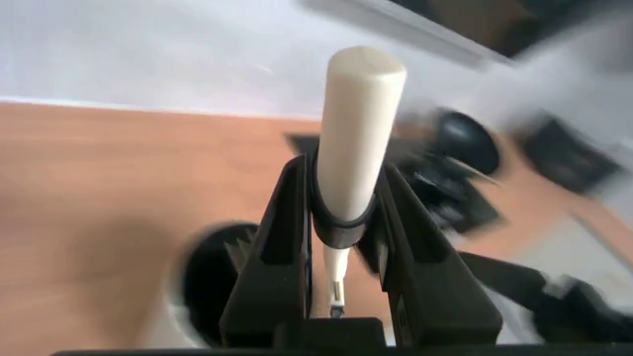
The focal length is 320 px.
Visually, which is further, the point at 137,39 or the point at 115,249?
the point at 137,39

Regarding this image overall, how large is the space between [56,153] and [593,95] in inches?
69.07

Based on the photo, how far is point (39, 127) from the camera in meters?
0.486

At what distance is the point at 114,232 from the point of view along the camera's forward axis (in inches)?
17.74

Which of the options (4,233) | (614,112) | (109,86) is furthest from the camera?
(614,112)

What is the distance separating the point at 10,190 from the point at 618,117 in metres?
1.886

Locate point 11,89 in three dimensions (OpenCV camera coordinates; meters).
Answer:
(-0.500, -0.152, 0.518)

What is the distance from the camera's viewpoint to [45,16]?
46.5cm

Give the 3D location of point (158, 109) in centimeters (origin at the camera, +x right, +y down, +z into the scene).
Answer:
(-33.4, -15.5, 68.0)

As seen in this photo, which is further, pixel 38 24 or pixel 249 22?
pixel 249 22

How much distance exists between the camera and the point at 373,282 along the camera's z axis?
657mm

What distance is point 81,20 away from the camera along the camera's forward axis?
489 millimetres

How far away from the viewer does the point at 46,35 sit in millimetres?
483

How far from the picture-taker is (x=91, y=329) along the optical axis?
1.214 ft

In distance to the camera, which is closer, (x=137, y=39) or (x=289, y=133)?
(x=137, y=39)

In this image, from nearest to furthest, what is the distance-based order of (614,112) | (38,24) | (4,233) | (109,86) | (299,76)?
(4,233)
(38,24)
(109,86)
(299,76)
(614,112)

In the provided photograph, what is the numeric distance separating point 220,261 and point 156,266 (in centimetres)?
21.2

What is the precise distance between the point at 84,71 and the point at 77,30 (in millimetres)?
79

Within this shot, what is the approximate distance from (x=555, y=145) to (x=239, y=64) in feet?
4.074

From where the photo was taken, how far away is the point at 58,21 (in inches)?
18.76

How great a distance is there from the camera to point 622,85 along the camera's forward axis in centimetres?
119.4

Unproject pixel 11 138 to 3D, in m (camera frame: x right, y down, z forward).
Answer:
(-0.437, -0.062, 0.453)

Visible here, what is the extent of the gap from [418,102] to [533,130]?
2.280 feet
